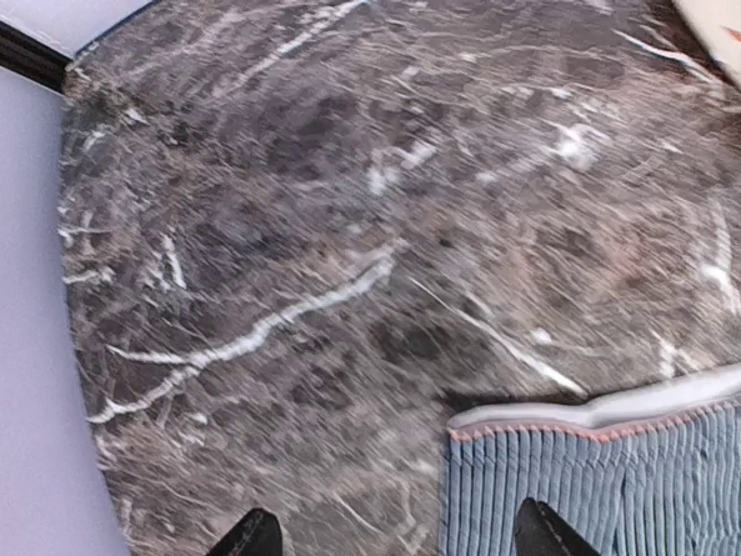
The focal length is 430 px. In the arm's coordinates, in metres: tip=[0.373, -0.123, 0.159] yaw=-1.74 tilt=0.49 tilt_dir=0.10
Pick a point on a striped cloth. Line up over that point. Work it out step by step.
Striped cloth: at (684, 499)
Where the gripper would land: (434, 409)
Offset right in the picture ≈ 0.160 m
Offset up in the picture ≈ -0.067 m
Picture right, in the arm's axes = (cos(yaw), sin(yaw)) = (cos(-1.74), sin(-1.74)) = (-0.168, -0.986)
Picture up, in the arm's axes = (-sin(yaw), cos(yaw)) = (0.986, -0.168)
Move = offset right × picture right + offset up × picture up = 0.160 × (-0.168, -0.986) + (-0.067) × (0.986, -0.168) = (-0.093, -0.147) m
Goal = tip + move = (0.373, -0.123) + (-0.093, -0.147) = (0.280, -0.270) m
Length of the move = √((-0.093)² + (-0.147)²) = 0.174 m
Already lined up (within 0.02 m)? 0.174 ≥ 0.02, so no
